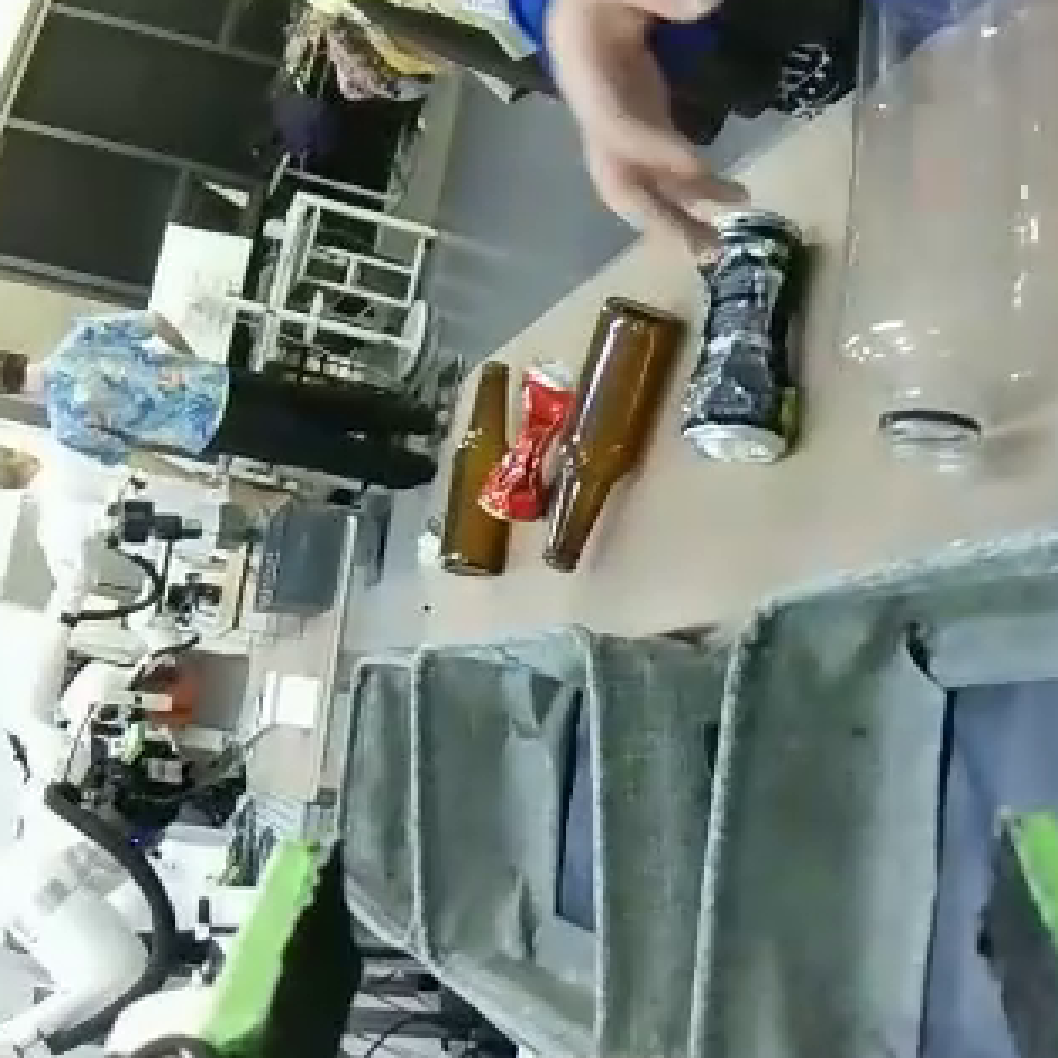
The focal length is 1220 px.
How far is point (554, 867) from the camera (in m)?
0.80
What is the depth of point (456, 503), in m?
1.07
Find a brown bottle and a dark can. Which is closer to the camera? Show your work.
Brown bottle: pixel (631, 338), depth ≈ 80.4 cm
Dark can: pixel (746, 399), depth ≈ 62.7 cm
Depths: 62.7 < 80.4
Answer: dark can
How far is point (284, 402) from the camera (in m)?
4.63
